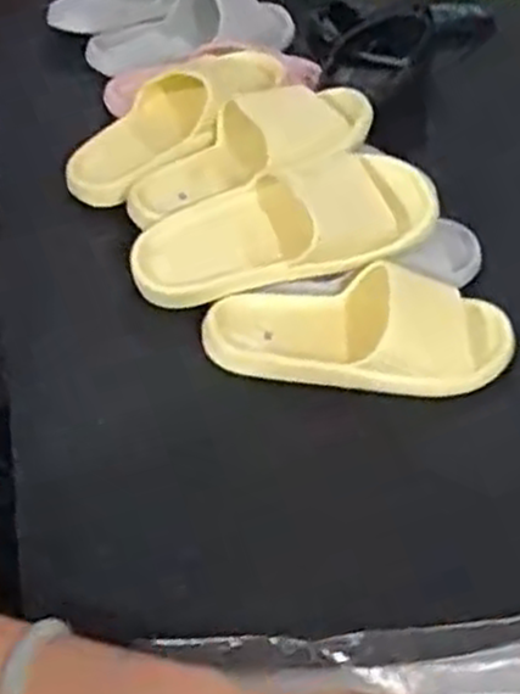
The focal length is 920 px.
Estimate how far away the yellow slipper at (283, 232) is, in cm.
75.3
